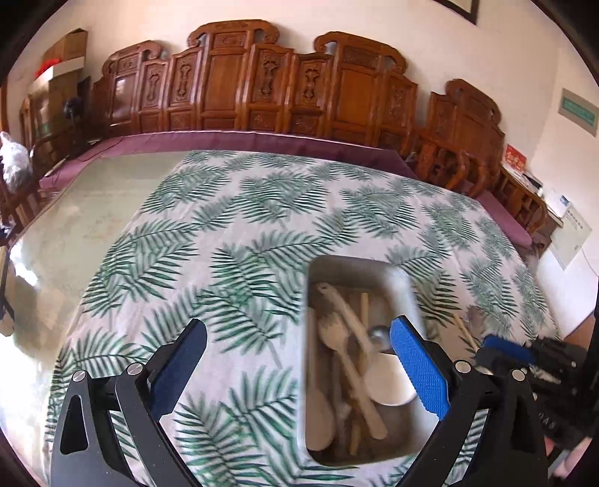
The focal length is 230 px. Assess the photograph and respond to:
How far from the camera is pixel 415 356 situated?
8.5 centimetres

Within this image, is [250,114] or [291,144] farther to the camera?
[250,114]

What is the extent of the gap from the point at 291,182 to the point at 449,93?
131.2 cm

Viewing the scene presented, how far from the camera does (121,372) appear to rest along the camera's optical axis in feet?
0.544

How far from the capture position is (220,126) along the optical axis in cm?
105.9

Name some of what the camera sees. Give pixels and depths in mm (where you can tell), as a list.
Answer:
- purple cloth [224, 136]: 962 mm
- green notice [578, 112]
- cream wall [337, 22]
- bench [249, 140]: 939 mm
- leaf-print cloth [243, 209]: 382 mm

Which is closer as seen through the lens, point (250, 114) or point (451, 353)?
point (451, 353)

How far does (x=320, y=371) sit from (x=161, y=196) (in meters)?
0.412

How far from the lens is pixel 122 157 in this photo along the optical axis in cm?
50.9

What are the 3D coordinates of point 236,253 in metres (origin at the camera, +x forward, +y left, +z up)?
(0.311, 0.087, 0.003)

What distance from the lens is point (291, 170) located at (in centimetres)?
51.3

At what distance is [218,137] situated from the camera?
37.11 inches

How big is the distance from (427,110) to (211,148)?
1.218 m

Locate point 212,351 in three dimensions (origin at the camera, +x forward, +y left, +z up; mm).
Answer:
(211, 89, -99)

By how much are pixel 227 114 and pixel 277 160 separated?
30.65 inches

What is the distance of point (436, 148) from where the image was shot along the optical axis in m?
0.807

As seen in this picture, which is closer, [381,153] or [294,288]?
[294,288]

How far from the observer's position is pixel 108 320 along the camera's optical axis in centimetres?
20.2
